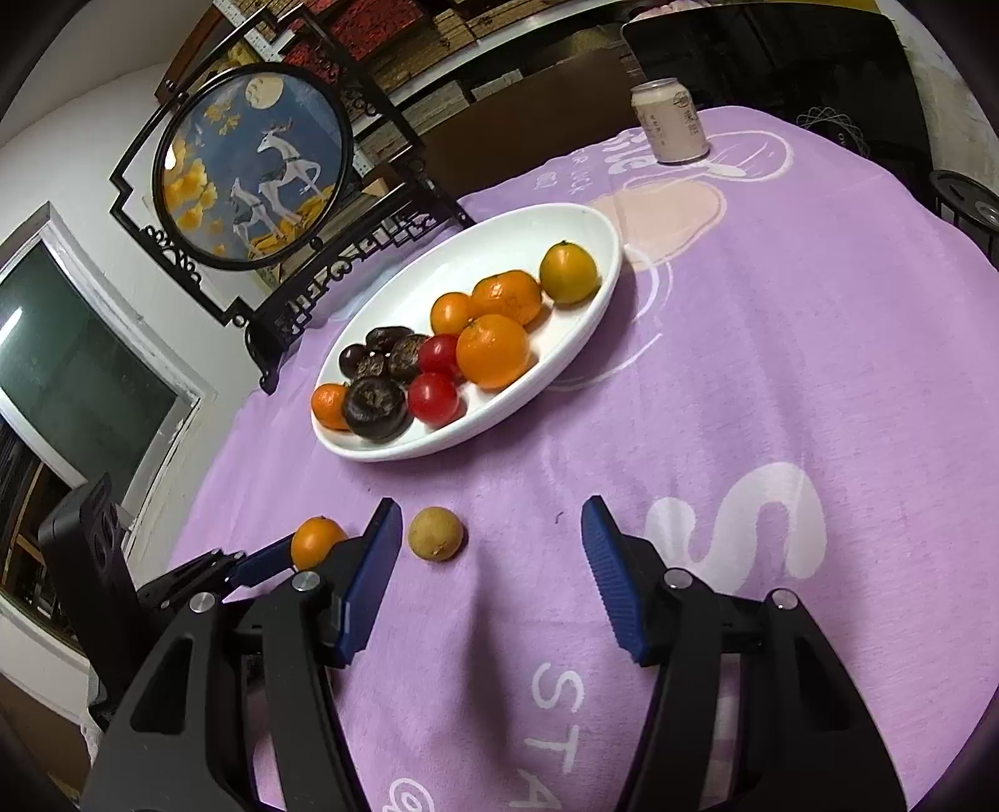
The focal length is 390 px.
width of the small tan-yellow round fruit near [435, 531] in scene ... 2.5 cm
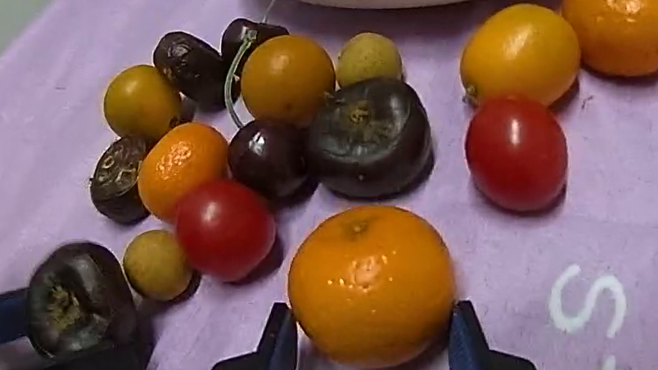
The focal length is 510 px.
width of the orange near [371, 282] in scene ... 3.9 cm
